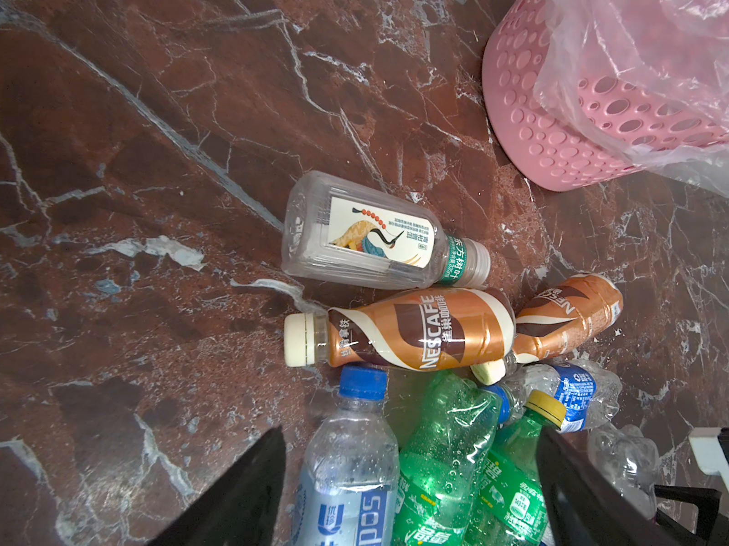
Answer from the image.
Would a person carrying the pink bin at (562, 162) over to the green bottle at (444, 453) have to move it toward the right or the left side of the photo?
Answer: left
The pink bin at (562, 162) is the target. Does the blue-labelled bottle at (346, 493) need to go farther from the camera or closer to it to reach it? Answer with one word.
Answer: farther
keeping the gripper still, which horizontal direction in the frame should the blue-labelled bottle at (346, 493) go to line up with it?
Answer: right
